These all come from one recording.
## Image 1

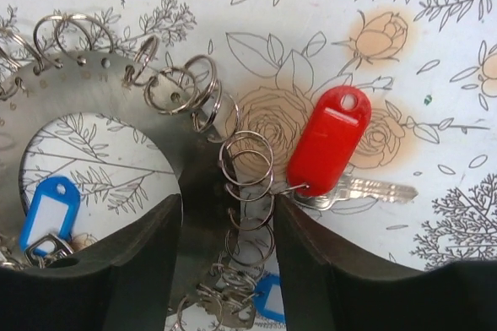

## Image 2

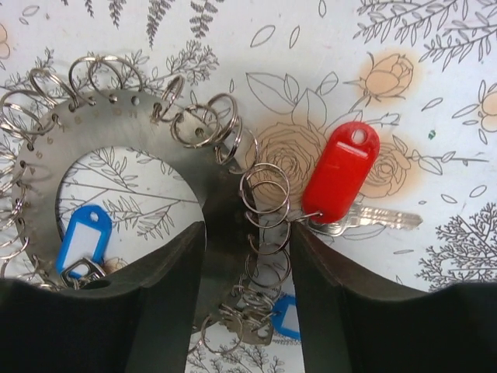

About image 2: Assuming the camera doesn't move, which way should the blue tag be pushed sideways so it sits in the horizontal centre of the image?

right

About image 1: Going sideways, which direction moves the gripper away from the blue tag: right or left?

right

